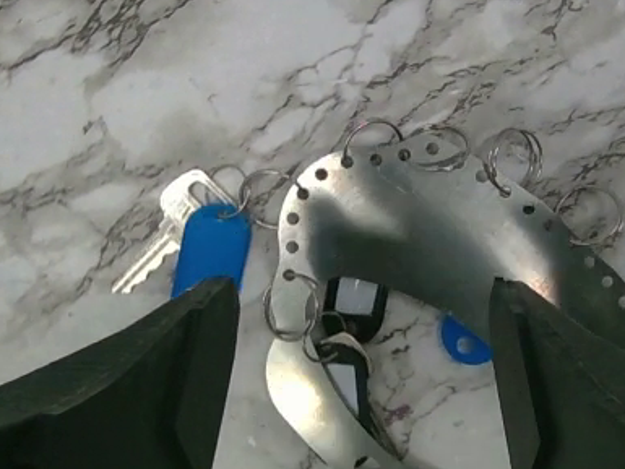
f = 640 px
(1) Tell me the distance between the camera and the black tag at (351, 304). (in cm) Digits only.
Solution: 22.7
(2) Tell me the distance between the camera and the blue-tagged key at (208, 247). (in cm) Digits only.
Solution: 22.6
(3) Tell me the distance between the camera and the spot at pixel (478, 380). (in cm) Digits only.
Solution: 22.8
